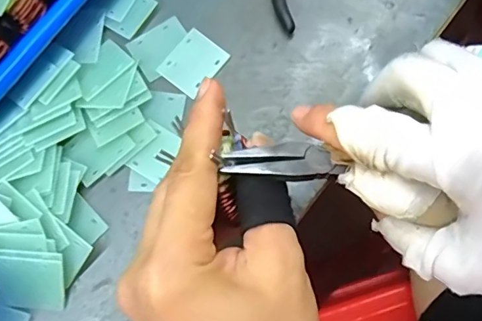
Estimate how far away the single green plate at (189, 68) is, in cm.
29.7
